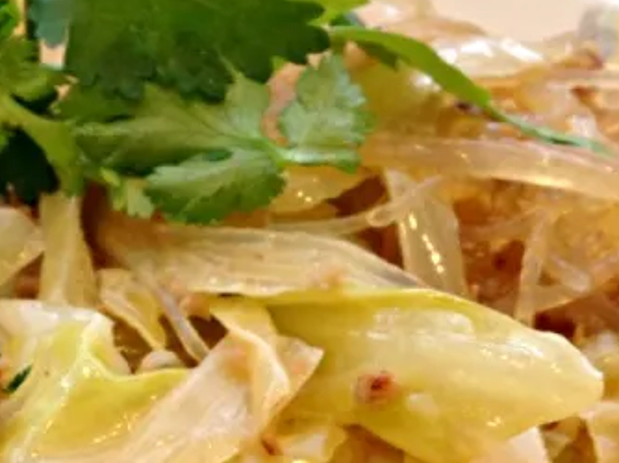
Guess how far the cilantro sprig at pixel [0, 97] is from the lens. 24.4cm
